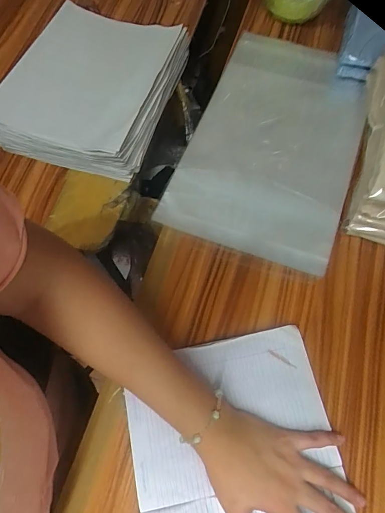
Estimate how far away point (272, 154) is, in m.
0.513
